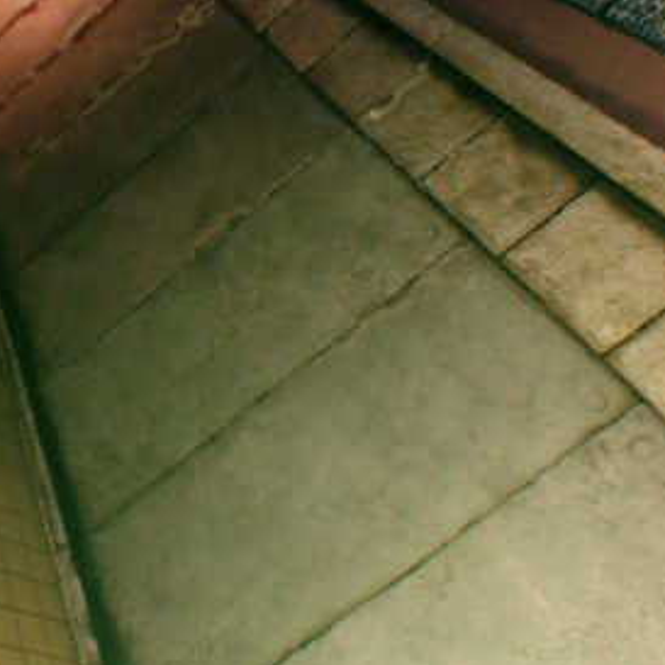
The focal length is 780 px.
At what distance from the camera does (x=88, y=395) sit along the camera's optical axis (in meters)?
8.28

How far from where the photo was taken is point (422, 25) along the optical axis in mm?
8237

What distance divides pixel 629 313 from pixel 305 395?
2669 mm

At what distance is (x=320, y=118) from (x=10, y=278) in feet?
15.2

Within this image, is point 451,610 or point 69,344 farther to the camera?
point 69,344

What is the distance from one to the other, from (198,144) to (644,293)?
536cm

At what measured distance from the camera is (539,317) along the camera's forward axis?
6.56m

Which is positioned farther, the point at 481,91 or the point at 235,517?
the point at 481,91

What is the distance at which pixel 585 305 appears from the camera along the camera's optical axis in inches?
252

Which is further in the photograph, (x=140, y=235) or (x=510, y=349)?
(x=140, y=235)

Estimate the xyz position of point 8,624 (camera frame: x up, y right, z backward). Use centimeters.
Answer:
(-232, -260, -614)

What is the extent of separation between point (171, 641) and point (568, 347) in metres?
3.99

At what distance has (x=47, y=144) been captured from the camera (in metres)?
10.9

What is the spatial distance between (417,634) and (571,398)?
6.66ft

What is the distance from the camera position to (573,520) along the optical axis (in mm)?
5840

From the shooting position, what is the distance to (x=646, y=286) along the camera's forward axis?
628cm

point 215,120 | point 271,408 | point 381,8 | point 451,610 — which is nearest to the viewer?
point 451,610

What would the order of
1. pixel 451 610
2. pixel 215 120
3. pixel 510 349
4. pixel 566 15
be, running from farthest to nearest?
pixel 215 120
pixel 566 15
pixel 510 349
pixel 451 610

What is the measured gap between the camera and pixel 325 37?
9.10m

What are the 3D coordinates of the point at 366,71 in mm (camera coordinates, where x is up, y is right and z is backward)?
(2902, 349, -8540)

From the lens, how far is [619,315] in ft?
20.6

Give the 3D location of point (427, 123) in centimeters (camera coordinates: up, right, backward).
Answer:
(211, 90, -785)

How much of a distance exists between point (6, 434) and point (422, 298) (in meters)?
4.48
